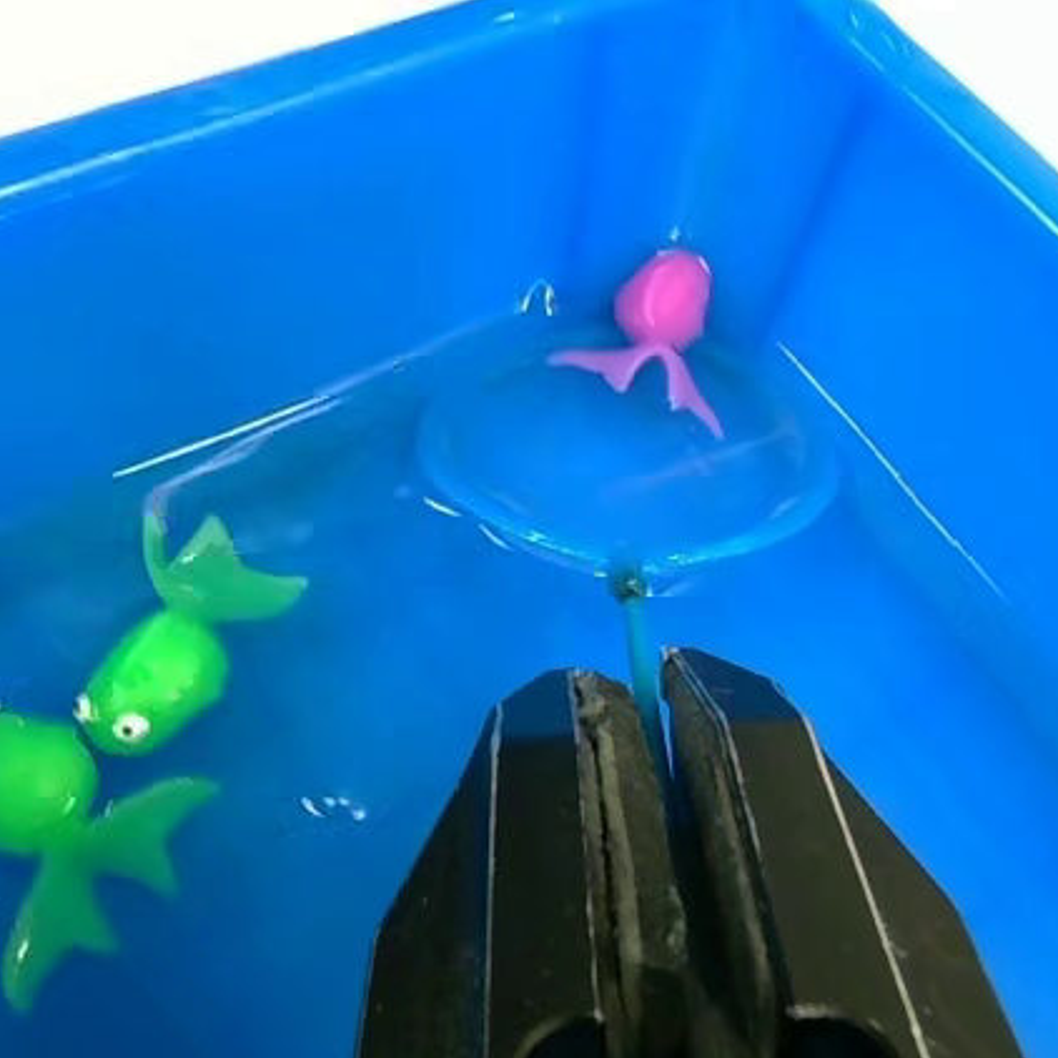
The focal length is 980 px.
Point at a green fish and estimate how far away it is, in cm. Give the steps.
Position in the image: (166, 670)
Opposite edges: (93, 741), (232, 542)
Span in the image = √((232 − 93)² + (741 − 542)²) = 243 px
True span ≈ 3.8 cm
Distance from the camera = focal length × true span / span in the image = 980 × 3.8 / 243 = 15.3 cm
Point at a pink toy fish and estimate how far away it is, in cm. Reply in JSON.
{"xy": [663, 302], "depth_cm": 18.2}
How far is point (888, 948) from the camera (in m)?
0.06
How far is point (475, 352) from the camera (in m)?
0.18
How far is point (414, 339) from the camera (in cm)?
17.6
